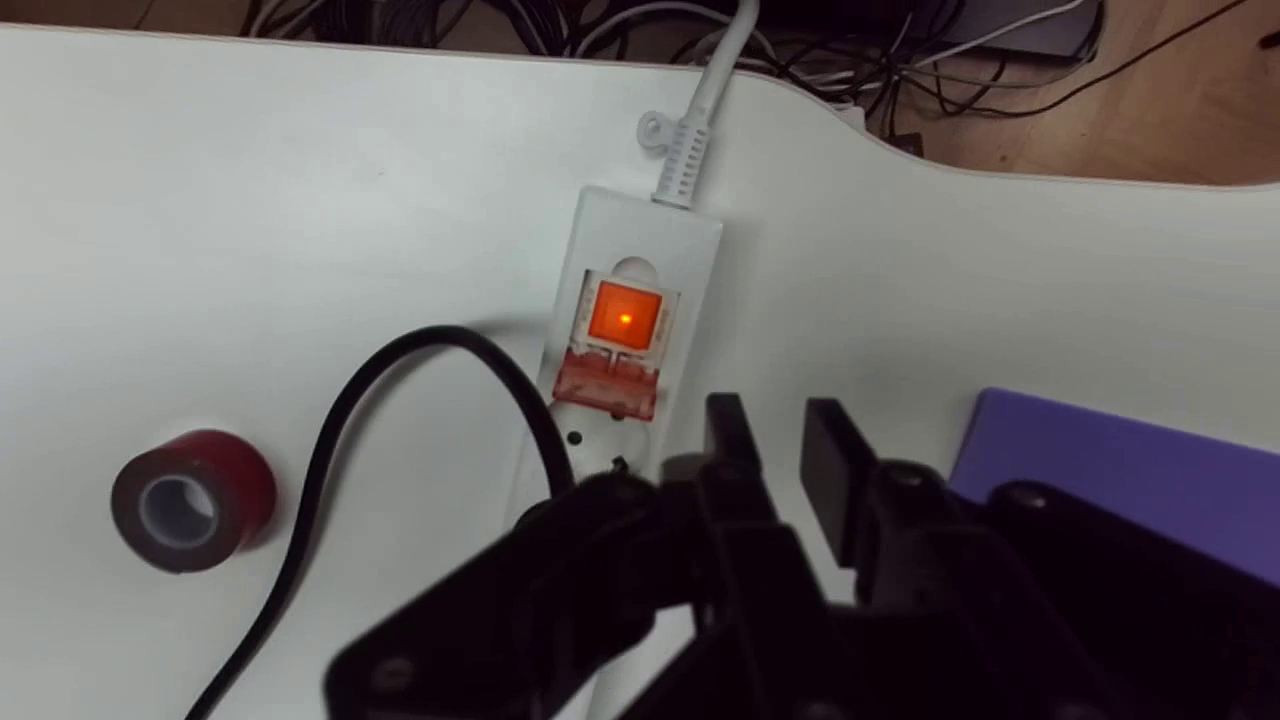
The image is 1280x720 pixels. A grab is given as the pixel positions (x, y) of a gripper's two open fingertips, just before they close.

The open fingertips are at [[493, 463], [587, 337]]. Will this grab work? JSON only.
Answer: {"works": false, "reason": "blocked"}

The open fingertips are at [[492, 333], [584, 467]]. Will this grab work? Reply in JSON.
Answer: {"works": true}

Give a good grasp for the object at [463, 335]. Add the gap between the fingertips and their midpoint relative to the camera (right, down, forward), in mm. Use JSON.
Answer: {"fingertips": [[500, 313], [576, 492]], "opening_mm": 74, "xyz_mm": [-39, 15, 272]}

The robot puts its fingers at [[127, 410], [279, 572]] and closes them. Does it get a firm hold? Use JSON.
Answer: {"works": true}

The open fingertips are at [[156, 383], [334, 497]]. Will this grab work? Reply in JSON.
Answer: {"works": false, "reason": "slips"}

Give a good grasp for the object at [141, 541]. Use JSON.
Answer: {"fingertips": [[144, 421], [264, 561]]}

